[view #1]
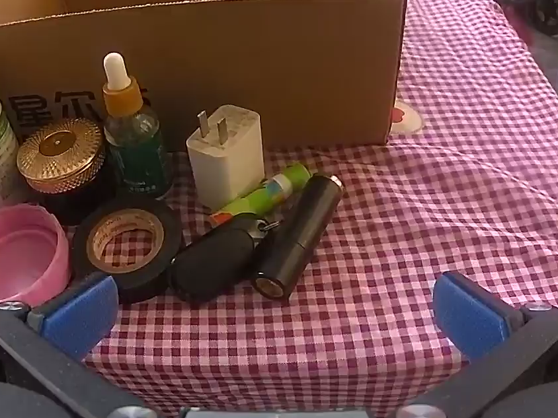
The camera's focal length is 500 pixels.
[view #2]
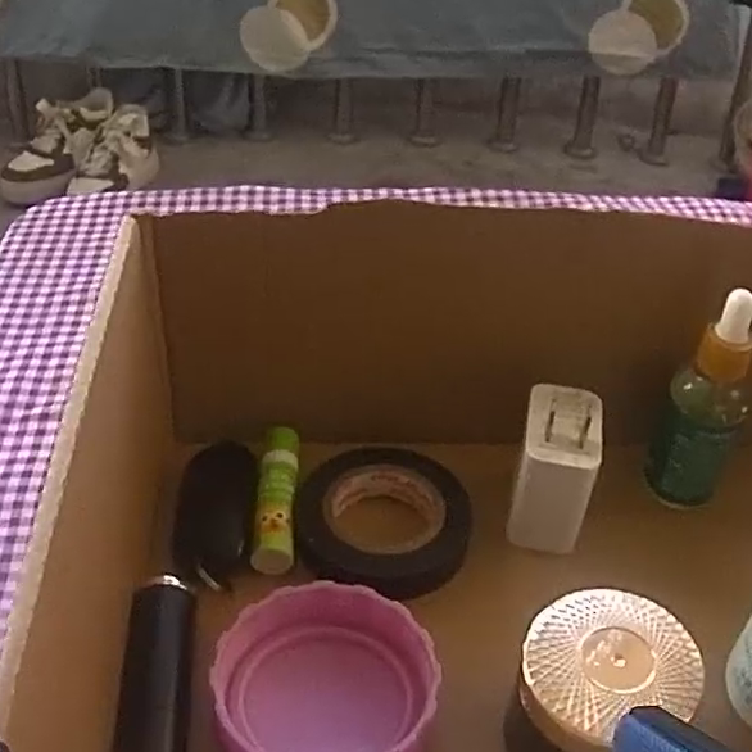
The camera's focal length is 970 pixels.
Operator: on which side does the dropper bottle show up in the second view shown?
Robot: Right
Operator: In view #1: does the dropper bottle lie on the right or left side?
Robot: Left
